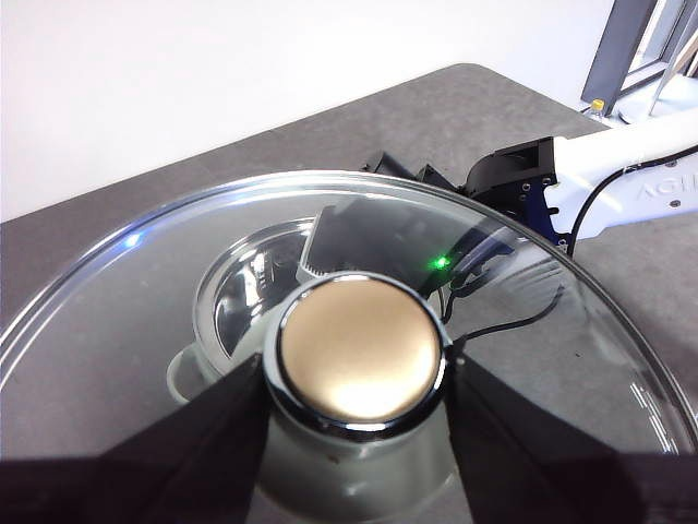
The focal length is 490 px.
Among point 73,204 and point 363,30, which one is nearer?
point 73,204

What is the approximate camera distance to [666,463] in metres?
0.06

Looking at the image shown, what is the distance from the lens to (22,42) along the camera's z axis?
60.4cm

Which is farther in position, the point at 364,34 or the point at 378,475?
the point at 364,34

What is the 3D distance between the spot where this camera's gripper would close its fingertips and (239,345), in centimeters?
3.6

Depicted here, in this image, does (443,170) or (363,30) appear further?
(363,30)

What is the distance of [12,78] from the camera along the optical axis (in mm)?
620

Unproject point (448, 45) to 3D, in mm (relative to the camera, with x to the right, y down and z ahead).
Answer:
(210, -496, 1137)

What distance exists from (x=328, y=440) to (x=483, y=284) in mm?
147

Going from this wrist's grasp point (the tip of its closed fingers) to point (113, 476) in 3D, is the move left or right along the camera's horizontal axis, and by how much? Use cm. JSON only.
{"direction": "left", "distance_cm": 2.9}

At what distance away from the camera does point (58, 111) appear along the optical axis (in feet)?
2.22

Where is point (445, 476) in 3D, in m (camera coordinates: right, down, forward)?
(0.023, 0.055, 0.127)

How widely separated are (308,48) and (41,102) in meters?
0.44

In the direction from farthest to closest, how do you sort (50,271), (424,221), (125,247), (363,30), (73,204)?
1. (363,30)
2. (73,204)
3. (50,271)
4. (424,221)
5. (125,247)

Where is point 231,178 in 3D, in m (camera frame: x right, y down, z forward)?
(-0.208, -0.140, 0.825)

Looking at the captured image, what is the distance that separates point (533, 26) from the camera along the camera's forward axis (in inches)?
51.60

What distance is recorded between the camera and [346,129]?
0.96 meters

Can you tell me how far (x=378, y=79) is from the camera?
1.05 m

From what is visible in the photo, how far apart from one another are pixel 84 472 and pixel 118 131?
0.80m

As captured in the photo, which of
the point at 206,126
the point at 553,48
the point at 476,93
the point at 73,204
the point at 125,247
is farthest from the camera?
the point at 553,48

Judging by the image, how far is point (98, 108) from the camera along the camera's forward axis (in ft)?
2.33

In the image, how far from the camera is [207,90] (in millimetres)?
807

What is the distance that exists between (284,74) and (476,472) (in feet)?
2.90

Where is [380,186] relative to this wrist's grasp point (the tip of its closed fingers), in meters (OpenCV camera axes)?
(0.010, -0.060, 0.084)

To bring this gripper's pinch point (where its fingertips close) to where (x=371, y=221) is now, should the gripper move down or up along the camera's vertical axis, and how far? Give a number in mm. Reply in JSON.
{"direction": "up", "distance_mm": 45}

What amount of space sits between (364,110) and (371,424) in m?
0.98

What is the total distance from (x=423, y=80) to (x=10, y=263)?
0.87 m
